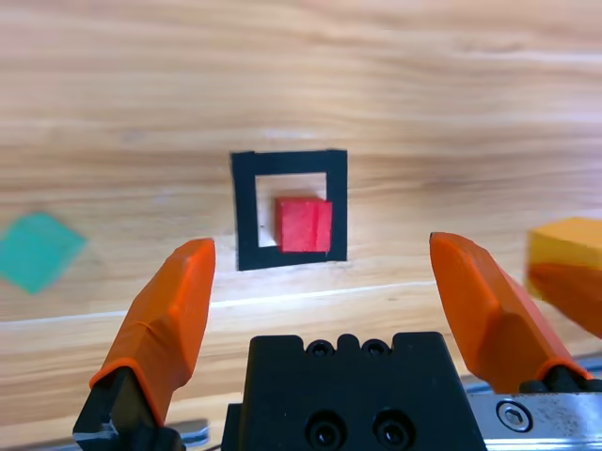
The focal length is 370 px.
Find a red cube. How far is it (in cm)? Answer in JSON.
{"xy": [304, 218], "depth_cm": 29.1}
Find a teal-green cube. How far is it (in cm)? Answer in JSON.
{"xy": [39, 246], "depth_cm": 25.5}
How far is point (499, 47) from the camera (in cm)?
34.2
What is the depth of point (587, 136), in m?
0.38
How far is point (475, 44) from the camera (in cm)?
33.7
